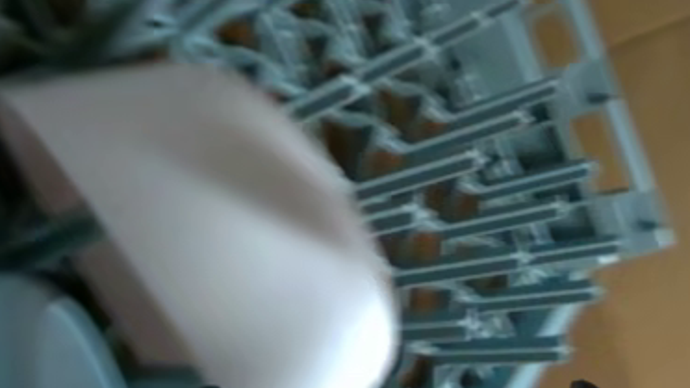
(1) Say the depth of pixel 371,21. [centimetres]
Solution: approx. 35.8 cm
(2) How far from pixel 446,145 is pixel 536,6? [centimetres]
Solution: approx. 11.0 cm
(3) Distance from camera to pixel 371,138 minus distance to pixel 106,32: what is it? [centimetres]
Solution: approx. 8.3 cm
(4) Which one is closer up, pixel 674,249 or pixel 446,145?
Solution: pixel 446,145
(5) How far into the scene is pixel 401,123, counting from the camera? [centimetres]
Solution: approx. 36.9 cm
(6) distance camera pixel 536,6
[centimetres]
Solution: approx. 38.4 cm
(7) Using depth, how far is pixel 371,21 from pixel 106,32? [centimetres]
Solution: approx. 15.6 cm
